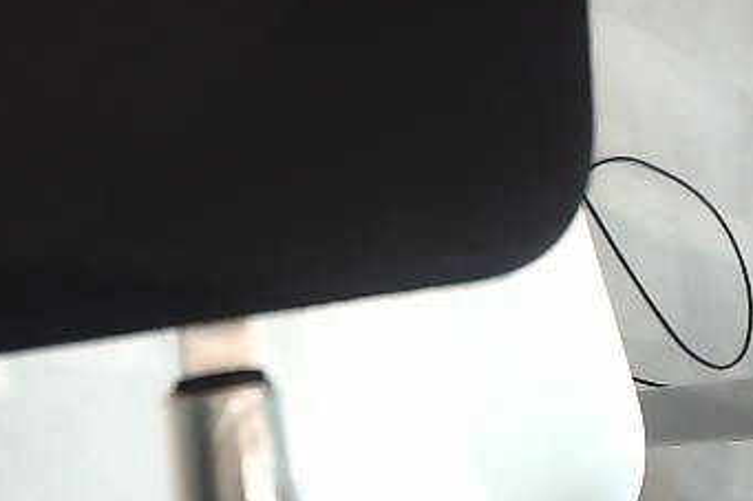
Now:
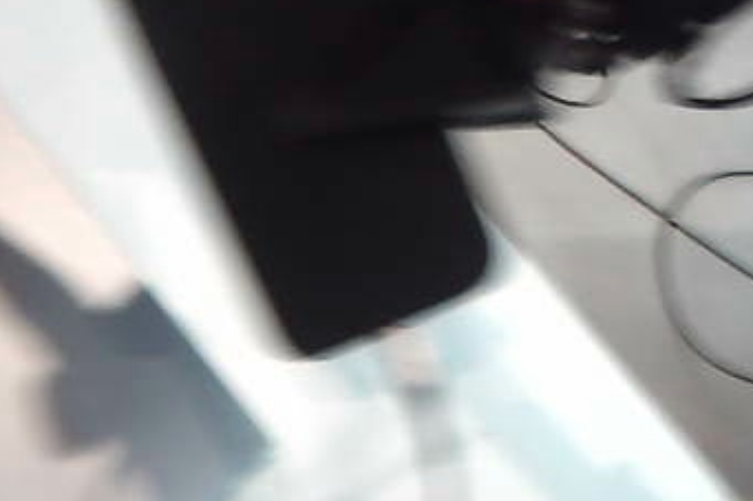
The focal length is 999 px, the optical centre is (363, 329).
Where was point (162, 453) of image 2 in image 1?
hidden
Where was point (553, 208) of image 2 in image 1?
hidden
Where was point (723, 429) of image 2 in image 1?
hidden
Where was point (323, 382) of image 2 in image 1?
hidden
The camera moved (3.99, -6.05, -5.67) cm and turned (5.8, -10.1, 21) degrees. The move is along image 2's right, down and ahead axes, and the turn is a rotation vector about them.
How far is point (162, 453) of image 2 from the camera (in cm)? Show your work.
Same point in image 1: hidden, so can't triangulate
Estimated depth ≈ 34.7 cm
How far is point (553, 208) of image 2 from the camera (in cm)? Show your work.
Same point in image 1: hidden, so can't triangulate
Estimated depth ≈ 144.4 cm
